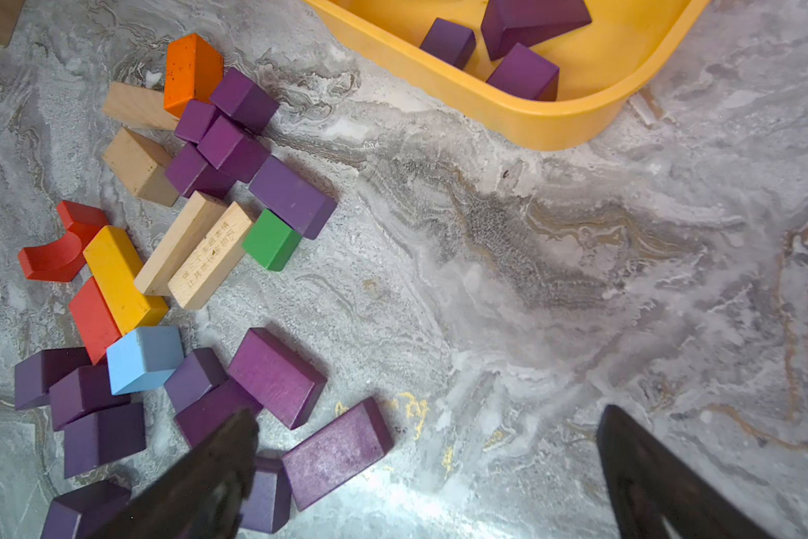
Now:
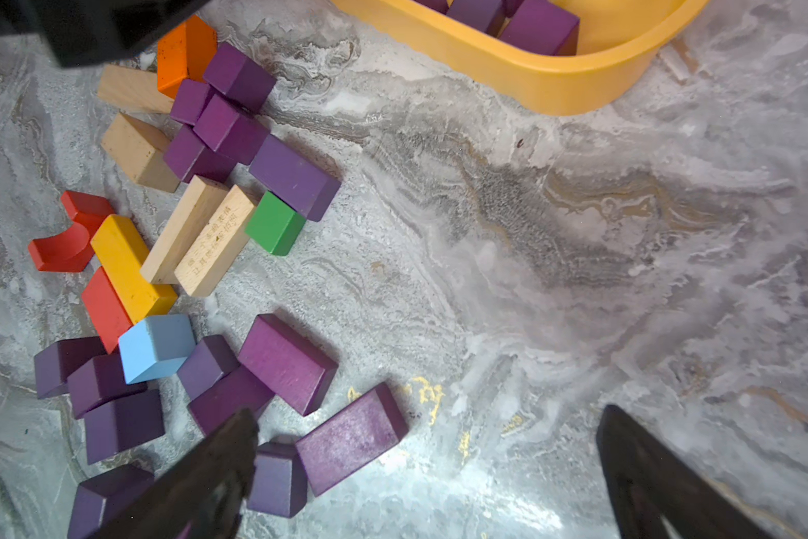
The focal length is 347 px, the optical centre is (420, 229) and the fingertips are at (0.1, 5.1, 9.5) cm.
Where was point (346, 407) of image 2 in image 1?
[333, 421]
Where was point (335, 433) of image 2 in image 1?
[321, 446]
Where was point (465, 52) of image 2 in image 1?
[455, 90]
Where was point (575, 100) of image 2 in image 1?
[555, 138]
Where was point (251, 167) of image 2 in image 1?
[251, 185]
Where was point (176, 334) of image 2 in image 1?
[166, 346]
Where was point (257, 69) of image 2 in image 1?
[262, 93]
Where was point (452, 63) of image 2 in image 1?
[445, 99]
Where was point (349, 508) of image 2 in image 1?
[332, 524]
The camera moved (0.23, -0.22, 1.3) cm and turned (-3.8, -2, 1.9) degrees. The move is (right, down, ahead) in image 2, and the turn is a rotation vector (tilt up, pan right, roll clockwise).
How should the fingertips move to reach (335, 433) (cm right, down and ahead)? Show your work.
In image 1: (321, 446)
Lens distortion: small
Corrected for the turn = (321, 446) rotated by (3.8, 2, -1.9) degrees = (344, 416)
Parallax in y = 416 - 433 = -17 px
Pixels from centre = 416 - 229 = 187 px
Depth = (focal length × move down - pixels from centre × move ahead) / parallax = (347 × (-0.22) - 187 × 1.3) / (-17) = (-76.34 - 243.1) / (-17) = -319.44 / (-17) = 18.8 cm
Right of the camera ≈ -4.7 cm
Down from the camera ≈ 10.3 cm
Offset = (right, down, depth) - fingertips = (-4.7, 10.3, 18.8) - (0.1, 5.1, 9.5) = (-4.8, 5.2, 9.3) cm
Is that point where the fingertips would close? no
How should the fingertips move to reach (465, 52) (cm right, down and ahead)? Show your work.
In image 1: (455, 90)
Lens distortion: small, but non-square pixels can throw off triangulation
Depth by eye ≈ 16.2 cm
Right of the camera ≈ 2.1 cm
Down from the camera ≈ -7.7 cm
Offset = (right, down, depth) - fingertips = (2.1, -7.7, 16.2) - (0.1, 5.1, 9.5) = (2.0, -12.8, 6.7) cm
Is that point where the fingertips would close? no
